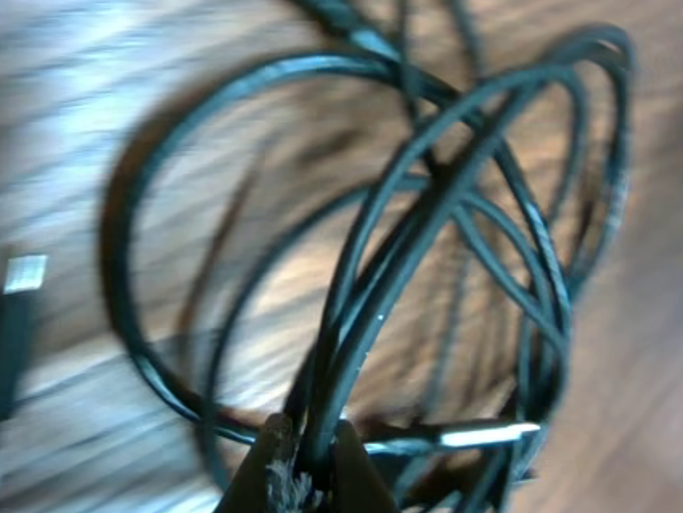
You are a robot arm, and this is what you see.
Guess how far the point at (89, 187) is from the lens. 9.3 cm
does the point at (229, 50) sit closer to the lens than the point at (495, 274) does
(Y/N) Y
How much distance separates the camera from the point at (490, 66)? 15.0 cm
Which lies at a shorter distance from the camera: the point at (547, 451) or the point at (24, 436)? the point at (24, 436)
What depth would a depth sensor at the camera report for the point at (588, 404)? 24.2 cm
How far is the point at (229, 50) from the point at (24, 436)? 8.5 cm
